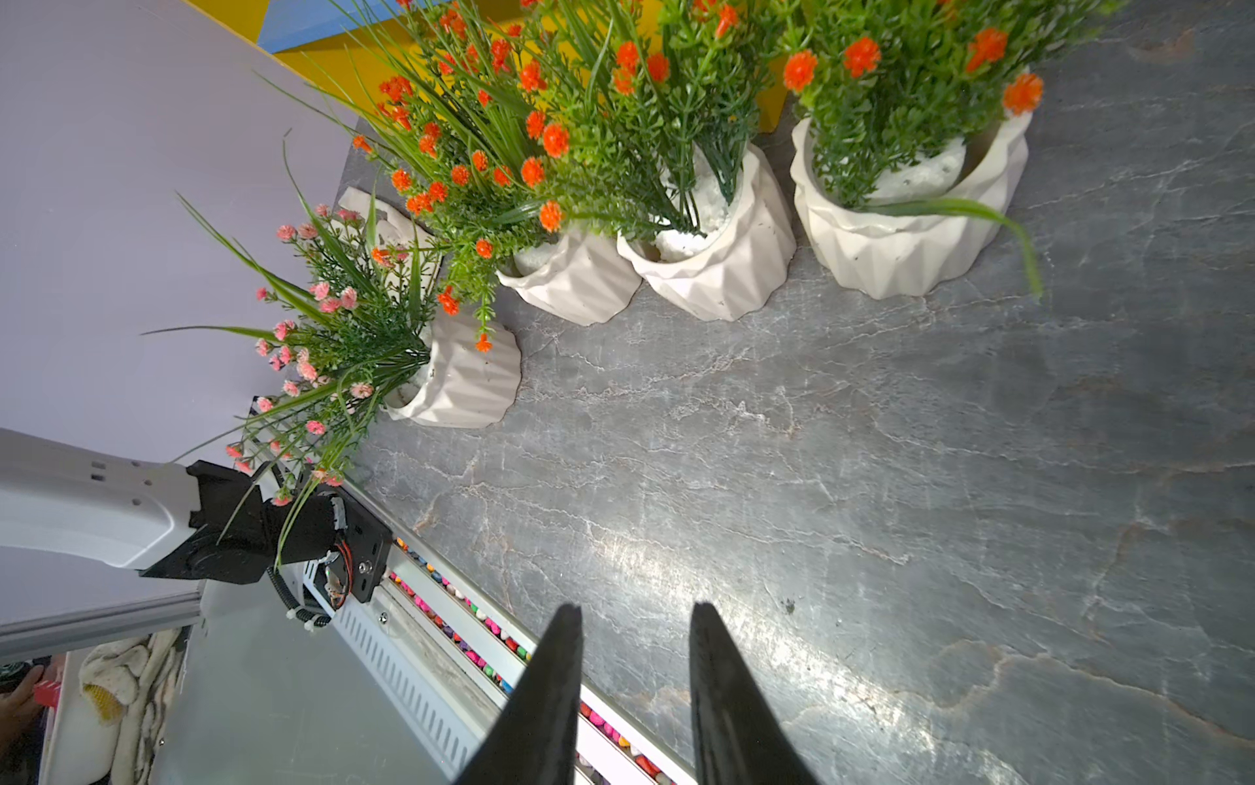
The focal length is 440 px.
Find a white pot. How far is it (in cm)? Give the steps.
Position in the image: (721, 284)
Opposite edges: (659, 294), (784, 204)
Span in pixels = sqrt((784 - 659)^2 + (294 - 204)^2) = 154 px
Physical span: about 7.9 cm
Depth = focal length * physical span / span in pixels = 440 * 7.9 / 154 = 22.6 cm
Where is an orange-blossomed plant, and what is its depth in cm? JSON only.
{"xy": [638, 102], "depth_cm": 15.5}
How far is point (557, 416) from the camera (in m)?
0.349
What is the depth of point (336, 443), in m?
0.288
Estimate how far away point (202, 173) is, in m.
0.526
